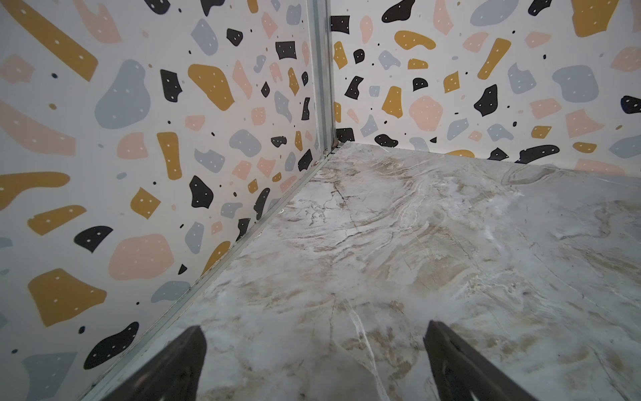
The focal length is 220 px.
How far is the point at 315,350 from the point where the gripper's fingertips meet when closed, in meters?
0.113

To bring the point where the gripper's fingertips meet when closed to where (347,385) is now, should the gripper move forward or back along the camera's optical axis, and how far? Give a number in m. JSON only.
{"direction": "forward", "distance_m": 0.075}

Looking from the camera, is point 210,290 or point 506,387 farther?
point 210,290

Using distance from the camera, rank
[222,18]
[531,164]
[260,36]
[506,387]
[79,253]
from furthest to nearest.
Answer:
[531,164], [260,36], [222,18], [79,253], [506,387]

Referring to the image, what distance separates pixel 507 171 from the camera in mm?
354

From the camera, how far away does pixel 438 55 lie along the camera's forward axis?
370mm

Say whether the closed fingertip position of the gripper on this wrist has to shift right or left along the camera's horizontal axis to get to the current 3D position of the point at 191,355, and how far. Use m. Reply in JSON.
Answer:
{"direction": "left", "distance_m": 0.047}

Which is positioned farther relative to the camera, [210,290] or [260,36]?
[260,36]

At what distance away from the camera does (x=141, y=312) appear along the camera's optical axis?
26.5cm

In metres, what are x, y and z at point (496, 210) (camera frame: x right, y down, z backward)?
(0.232, 0.000, -0.292)

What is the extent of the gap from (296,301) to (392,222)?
0.155 meters

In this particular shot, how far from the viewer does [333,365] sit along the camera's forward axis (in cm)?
18.1

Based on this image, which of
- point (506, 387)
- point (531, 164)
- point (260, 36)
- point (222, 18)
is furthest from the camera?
point (531, 164)

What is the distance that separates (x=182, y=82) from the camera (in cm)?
25.4

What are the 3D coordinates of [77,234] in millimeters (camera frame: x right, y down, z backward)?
(-217, 20, -204)

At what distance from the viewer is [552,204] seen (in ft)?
0.949

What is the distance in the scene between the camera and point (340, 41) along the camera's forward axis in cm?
42.5

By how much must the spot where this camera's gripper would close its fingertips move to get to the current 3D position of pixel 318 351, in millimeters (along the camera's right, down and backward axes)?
(2, 60, -95)

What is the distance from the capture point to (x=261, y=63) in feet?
1.118

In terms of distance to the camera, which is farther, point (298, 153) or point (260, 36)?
point (298, 153)

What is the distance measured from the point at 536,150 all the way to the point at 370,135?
0.933 ft

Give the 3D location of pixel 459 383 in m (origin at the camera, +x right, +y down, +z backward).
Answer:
(0.046, 0.052, -0.073)

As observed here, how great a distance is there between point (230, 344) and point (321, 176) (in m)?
0.278

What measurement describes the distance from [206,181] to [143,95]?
0.110 m

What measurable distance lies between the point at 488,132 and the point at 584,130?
116 millimetres

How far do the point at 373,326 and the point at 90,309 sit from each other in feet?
0.904

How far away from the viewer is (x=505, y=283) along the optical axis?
8.50 inches
